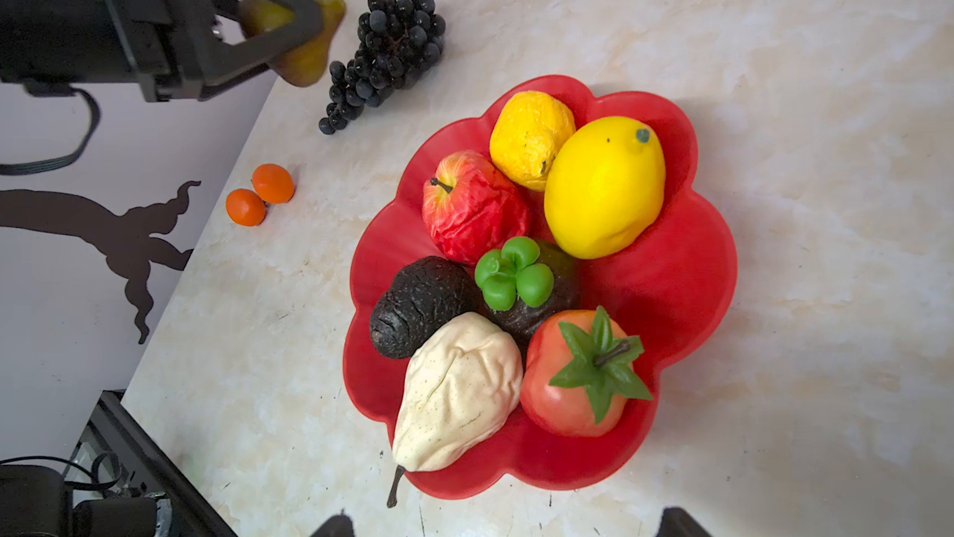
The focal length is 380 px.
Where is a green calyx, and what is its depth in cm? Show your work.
Pixel: (601, 371)
Edges: (550, 384), (642, 347)
Span in pixels = sqrt((642 - 550)^2 + (384 - 347)^2) = 99 px
Actual span ≈ 4.4 cm
Depth = focal length * actual span / span in pixels = 380 * 4.4 / 99 = 16.9 cm
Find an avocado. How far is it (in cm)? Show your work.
Pixel: (431, 294)
Edges: (371, 336), (466, 271)
Span in pixels = sqrt((466 - 371)^2 + (336 - 271)^2) = 115 px
Actual span ≈ 7.3 cm
Depth = focal length * actual span / span in pixels = 380 * 7.3 / 115 = 24.1 cm
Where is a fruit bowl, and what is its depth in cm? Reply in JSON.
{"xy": [665, 284], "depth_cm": 21.2}
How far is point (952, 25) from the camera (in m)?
0.203
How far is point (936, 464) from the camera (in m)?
0.160
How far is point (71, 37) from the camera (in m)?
0.186
